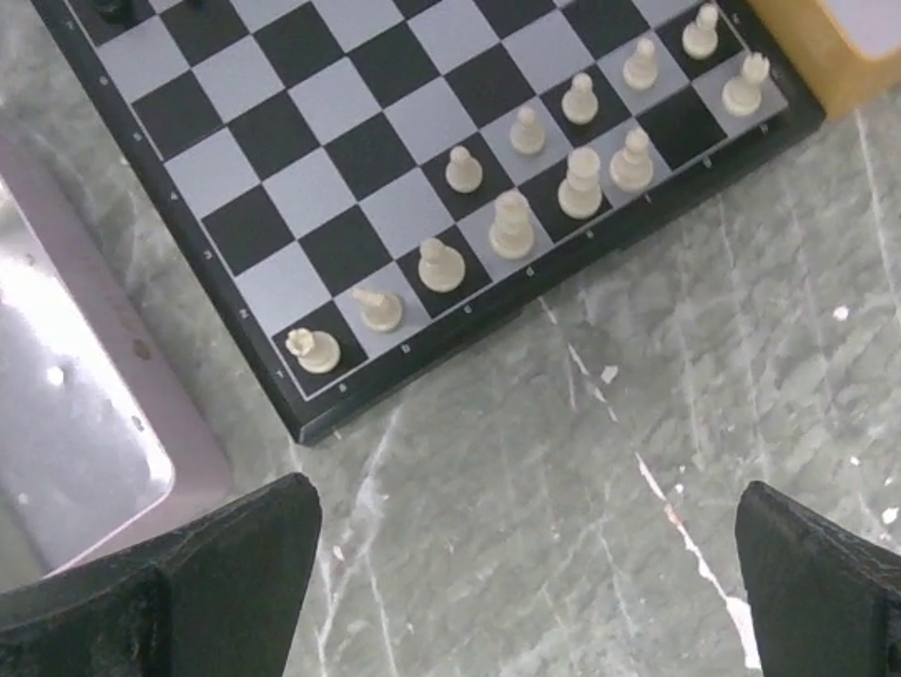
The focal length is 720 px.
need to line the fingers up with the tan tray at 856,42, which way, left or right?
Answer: right
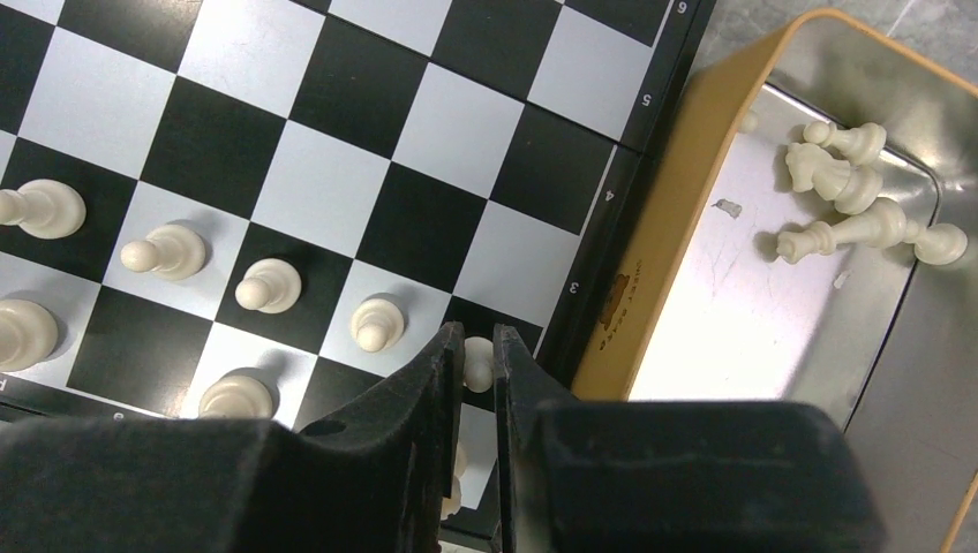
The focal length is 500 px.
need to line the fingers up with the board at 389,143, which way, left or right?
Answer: left
